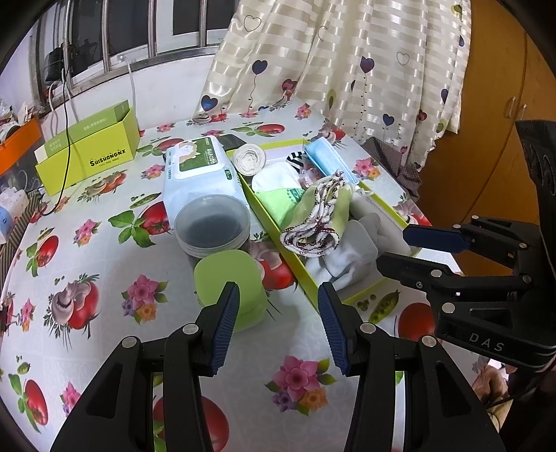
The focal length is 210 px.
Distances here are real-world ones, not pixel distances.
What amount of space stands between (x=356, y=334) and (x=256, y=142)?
1.419 feet

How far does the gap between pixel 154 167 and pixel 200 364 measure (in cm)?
39.7

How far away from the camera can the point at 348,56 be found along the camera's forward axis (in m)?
0.431

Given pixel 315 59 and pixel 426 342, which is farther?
pixel 315 59

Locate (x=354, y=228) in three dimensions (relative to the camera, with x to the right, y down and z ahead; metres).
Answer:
(0.075, -0.005, 0.196)

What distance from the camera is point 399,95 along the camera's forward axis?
1.824 feet

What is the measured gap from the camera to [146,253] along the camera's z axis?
8.77 inches

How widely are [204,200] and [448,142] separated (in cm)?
99.0

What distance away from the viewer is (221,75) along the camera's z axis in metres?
0.437

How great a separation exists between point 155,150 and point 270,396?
1.629ft

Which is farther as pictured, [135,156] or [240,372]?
[135,156]

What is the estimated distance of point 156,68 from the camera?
0.370 meters

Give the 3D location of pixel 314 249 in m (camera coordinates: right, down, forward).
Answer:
(0.034, 0.014, 0.186)

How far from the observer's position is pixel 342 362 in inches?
2.70

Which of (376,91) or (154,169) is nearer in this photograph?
(154,169)

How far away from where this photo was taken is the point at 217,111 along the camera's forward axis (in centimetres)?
52.1

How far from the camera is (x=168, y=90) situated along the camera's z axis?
17.01 inches

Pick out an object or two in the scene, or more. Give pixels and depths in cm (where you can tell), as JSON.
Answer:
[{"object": "floral tablecloth", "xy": [104, 243], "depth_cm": 22.5}, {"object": "wooden wardrobe", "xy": [500, 80]}]
